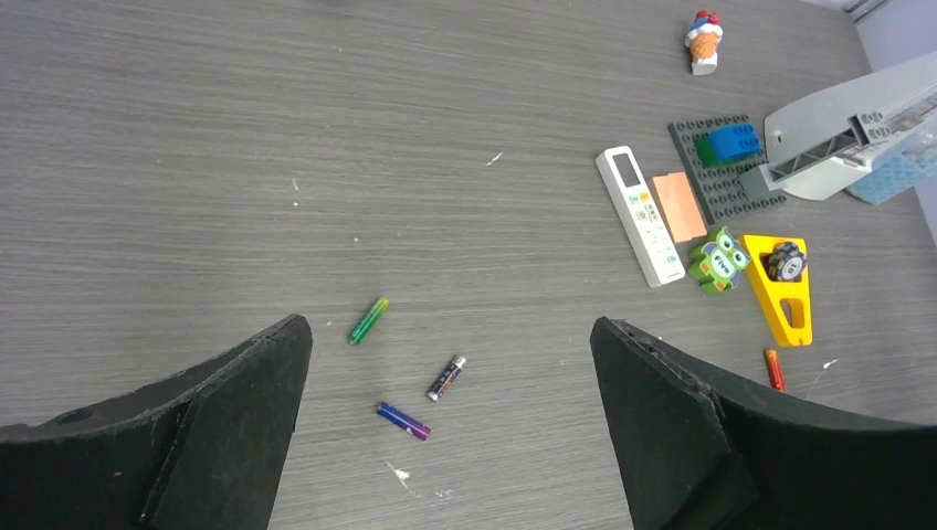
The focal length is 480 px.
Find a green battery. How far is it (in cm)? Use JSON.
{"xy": [381, 304], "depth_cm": 38.0}
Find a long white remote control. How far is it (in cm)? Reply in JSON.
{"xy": [639, 214], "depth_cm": 48.2}
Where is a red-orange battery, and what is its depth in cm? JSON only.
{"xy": [776, 374], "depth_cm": 49.9}
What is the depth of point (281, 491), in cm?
32.9
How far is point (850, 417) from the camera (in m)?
0.07
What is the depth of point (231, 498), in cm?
9.5
